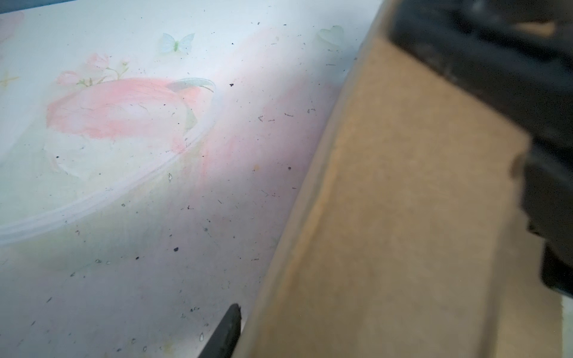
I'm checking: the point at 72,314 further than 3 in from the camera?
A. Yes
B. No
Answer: A. Yes
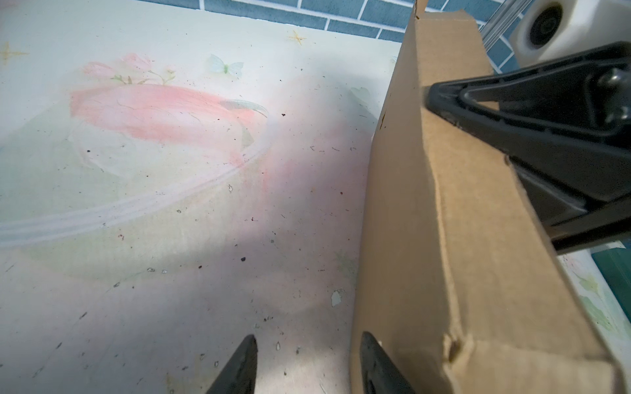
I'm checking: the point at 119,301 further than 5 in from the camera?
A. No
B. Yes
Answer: B. Yes
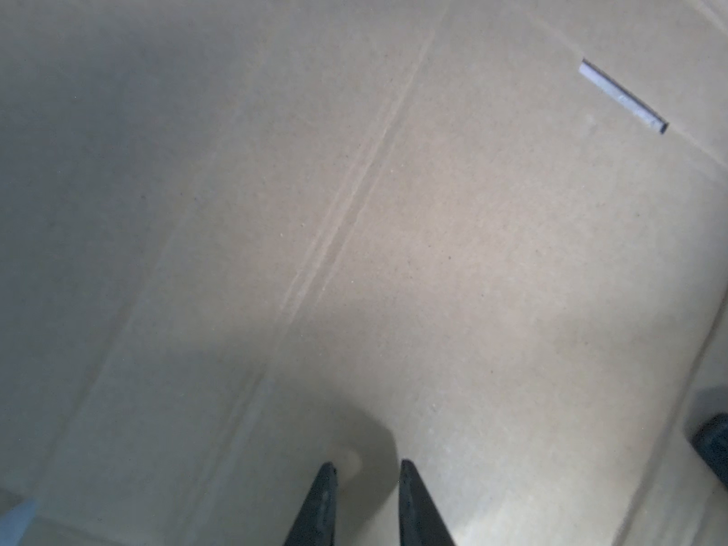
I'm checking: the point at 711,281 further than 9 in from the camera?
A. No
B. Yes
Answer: A. No
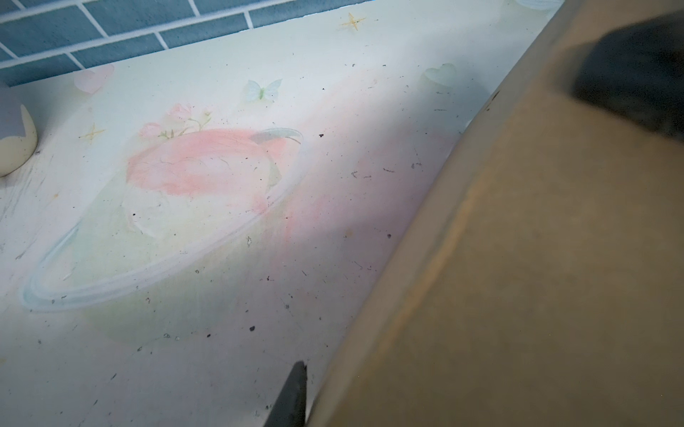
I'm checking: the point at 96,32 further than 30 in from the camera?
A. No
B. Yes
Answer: A. No
